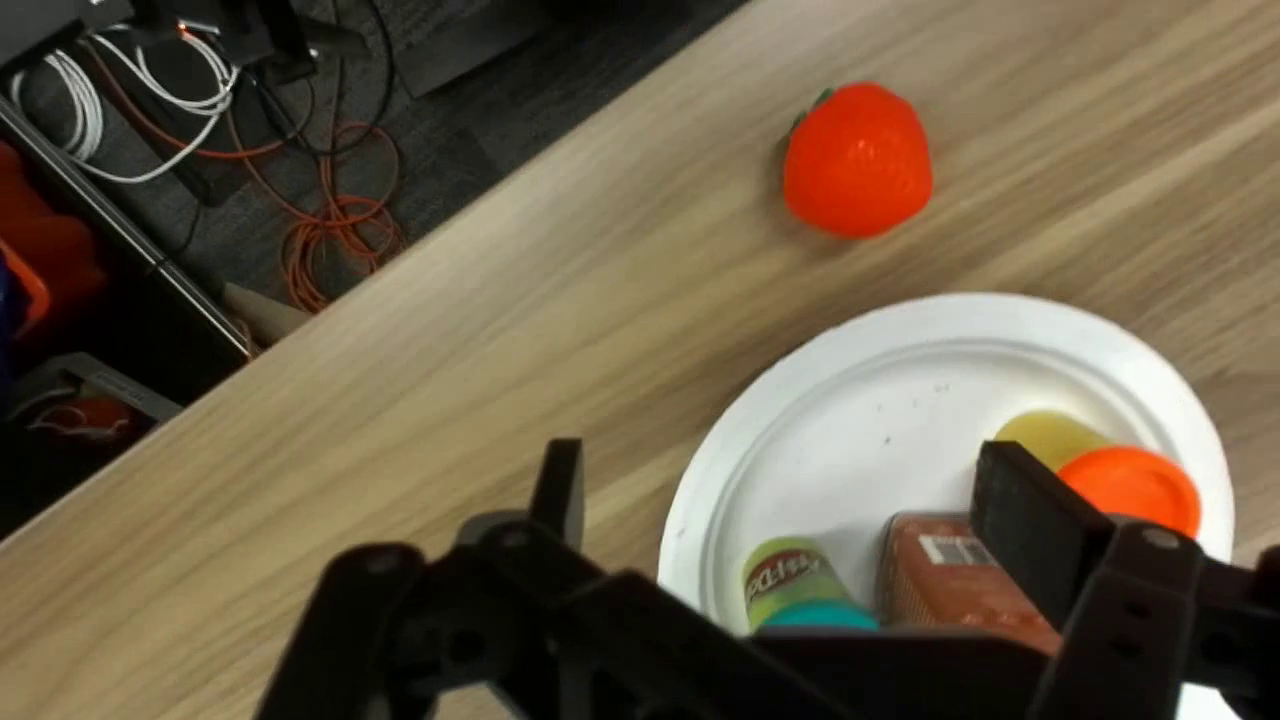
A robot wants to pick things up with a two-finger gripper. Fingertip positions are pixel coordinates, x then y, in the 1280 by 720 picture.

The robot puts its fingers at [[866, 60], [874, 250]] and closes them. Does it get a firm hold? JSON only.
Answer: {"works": true}

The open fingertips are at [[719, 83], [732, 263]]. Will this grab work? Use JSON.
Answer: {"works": false, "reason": "misses"}

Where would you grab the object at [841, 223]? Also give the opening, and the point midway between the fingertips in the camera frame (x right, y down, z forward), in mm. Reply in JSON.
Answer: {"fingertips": [[820, 261], [866, 51]], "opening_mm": 68, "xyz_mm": [66, -68, 244]}

